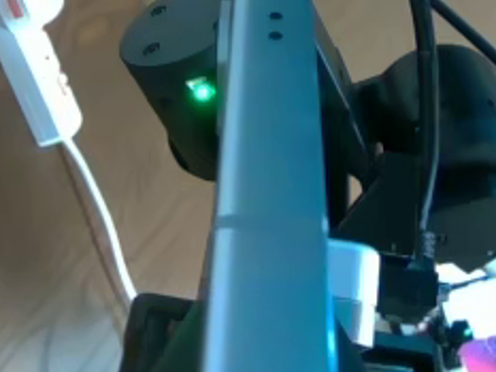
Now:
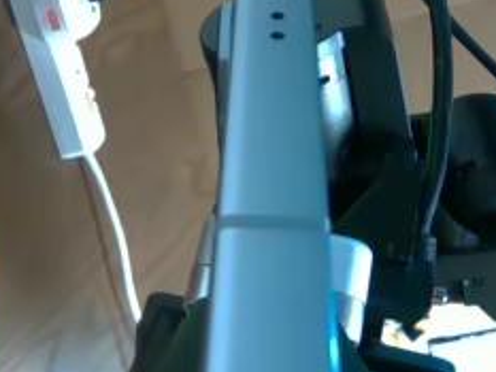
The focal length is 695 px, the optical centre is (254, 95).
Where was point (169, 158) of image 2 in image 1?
[153, 135]
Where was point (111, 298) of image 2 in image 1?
[104, 281]
